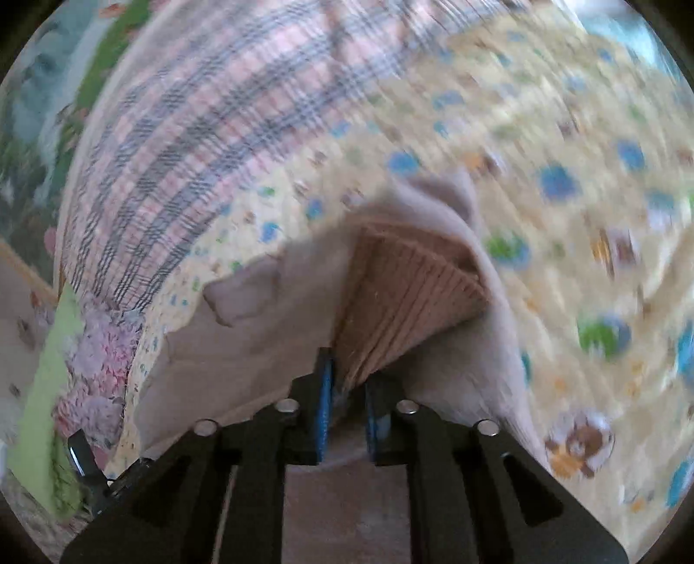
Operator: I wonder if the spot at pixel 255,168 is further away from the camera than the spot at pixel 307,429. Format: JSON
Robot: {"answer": true}
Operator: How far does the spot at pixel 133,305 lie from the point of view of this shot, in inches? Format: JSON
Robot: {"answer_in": 23.3}
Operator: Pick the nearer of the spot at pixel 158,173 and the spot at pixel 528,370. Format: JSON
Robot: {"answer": "spot at pixel 528,370"}
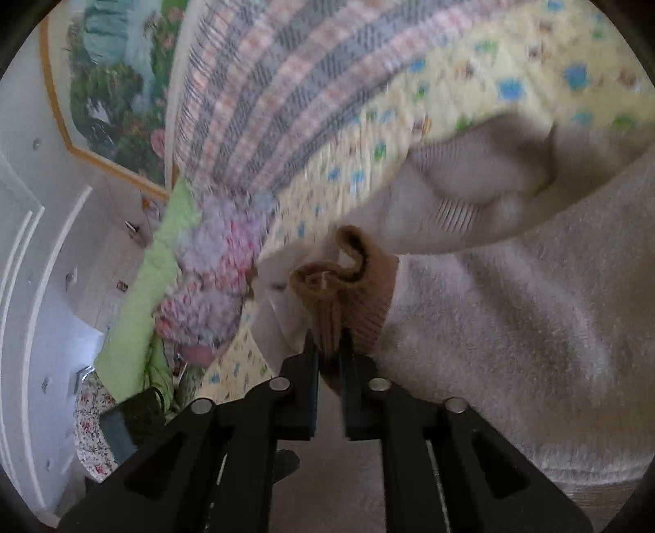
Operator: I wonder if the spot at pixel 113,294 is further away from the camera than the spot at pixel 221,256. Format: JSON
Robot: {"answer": true}
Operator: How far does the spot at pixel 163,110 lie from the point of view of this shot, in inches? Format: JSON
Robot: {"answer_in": 26.0}
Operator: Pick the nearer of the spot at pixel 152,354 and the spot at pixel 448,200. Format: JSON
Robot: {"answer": "spot at pixel 448,200"}
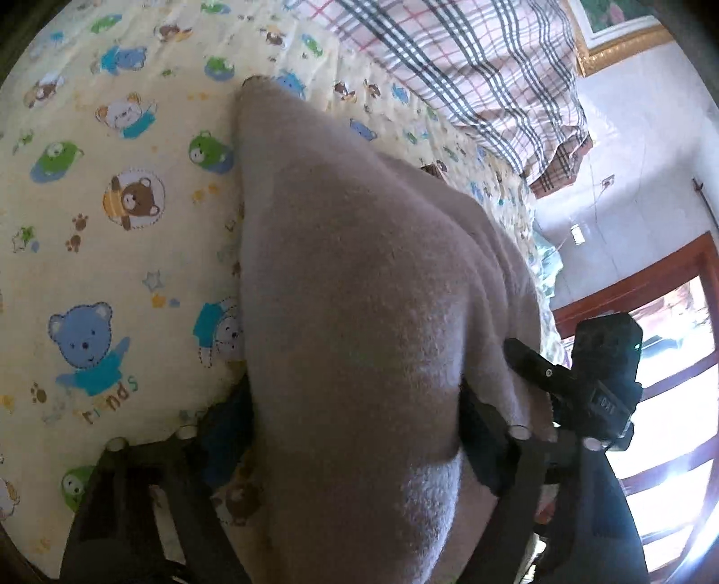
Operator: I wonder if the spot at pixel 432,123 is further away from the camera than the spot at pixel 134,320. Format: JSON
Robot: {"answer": true}
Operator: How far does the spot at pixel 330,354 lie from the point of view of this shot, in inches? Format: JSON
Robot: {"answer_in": 3.3}
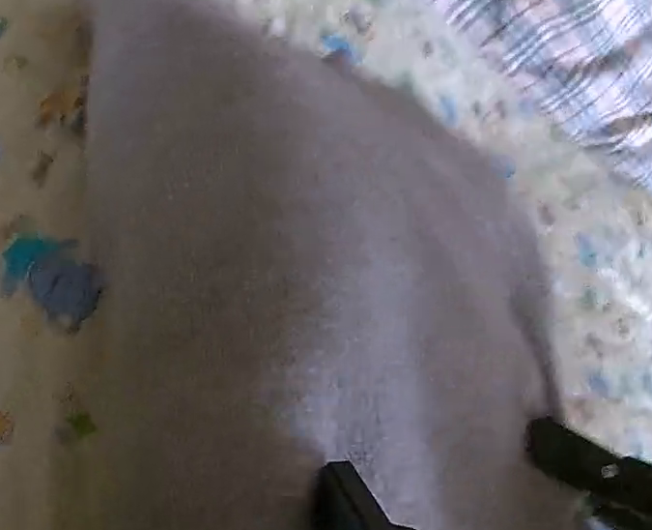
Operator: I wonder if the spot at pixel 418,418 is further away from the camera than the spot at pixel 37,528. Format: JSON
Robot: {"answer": true}
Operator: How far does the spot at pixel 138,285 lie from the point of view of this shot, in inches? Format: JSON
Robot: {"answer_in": 5.4}
